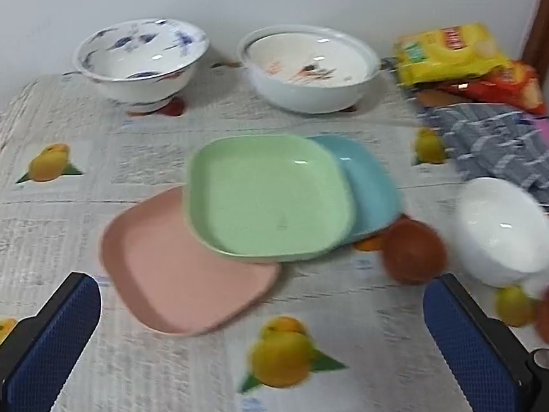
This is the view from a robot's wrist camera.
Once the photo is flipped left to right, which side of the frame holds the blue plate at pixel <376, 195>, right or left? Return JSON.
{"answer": "left"}
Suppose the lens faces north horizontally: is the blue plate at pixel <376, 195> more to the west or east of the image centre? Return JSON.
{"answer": "east"}
